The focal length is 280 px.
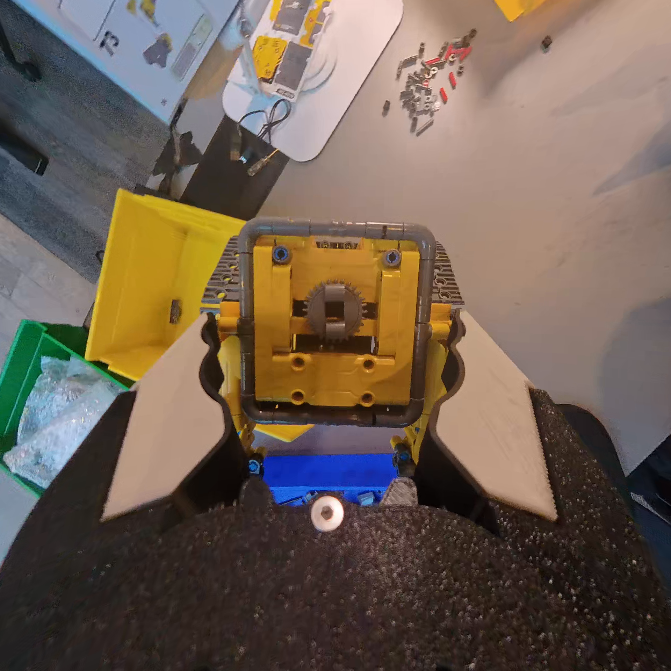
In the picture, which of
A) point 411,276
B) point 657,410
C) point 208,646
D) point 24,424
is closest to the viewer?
point 208,646

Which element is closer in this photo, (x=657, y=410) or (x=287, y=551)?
(x=287, y=551)

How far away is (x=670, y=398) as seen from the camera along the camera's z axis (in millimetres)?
324

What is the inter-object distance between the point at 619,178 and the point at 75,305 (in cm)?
181.2

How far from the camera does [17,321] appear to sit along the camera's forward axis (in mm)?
1361

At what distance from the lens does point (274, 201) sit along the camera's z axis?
397mm

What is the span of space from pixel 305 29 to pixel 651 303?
53.5 centimetres

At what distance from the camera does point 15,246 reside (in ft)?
4.405

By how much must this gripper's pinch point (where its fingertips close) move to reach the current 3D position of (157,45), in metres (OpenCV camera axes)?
(-0.128, -0.194, 0.050)

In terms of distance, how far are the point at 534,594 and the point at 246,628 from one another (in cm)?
4.3

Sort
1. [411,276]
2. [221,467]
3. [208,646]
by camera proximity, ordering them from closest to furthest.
[208,646], [221,467], [411,276]

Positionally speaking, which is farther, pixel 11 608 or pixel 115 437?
pixel 115 437

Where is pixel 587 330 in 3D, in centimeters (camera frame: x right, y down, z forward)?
(30.1, -0.6, 33.6)

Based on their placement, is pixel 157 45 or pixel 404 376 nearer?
pixel 404 376

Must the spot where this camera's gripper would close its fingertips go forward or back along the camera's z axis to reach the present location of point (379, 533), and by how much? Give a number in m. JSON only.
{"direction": "back", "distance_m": 0.103}

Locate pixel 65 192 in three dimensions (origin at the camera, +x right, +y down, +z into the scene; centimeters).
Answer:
(-122.3, -64.7, 127.7)

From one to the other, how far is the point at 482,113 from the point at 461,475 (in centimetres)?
43.4

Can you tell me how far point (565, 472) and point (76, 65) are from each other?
2.035m

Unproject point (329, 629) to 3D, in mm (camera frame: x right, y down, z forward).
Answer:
(-1, 41, 40)

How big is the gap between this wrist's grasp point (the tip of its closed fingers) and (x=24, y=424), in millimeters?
531

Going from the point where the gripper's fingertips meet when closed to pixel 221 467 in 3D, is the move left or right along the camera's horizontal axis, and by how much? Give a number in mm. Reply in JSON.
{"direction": "left", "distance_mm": 27}

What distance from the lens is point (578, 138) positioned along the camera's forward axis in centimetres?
32.4

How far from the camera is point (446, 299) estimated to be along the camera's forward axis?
130mm

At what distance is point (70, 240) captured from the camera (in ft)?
4.221

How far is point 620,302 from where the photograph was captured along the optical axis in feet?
1.074

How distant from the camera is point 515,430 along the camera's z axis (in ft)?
0.240

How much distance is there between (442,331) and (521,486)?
0.071 meters
